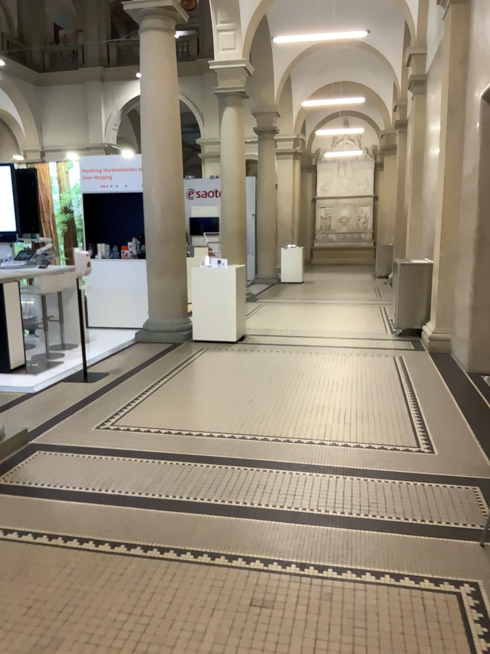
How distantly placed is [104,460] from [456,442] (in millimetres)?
2331

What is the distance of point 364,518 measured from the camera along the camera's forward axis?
2.73 m

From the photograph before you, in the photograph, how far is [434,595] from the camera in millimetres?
2123

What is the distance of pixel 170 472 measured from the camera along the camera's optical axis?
3266 millimetres

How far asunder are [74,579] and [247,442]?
5.46 ft

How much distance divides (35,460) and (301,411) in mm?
1998

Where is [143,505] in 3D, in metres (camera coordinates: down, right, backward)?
(0.98, -0.53, -2.88)

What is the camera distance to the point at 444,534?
2582 mm

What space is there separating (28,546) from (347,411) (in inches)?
102

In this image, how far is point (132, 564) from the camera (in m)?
2.37

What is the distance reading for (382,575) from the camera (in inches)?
89.6

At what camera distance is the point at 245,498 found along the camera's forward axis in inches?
116

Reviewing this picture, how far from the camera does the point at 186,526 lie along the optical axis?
8.79 feet

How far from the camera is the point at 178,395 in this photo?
4.76 metres

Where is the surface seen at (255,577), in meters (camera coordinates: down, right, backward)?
(1.07, 0.05, -2.26)

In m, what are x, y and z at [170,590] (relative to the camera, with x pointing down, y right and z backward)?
(1.09, -0.29, -2.20)
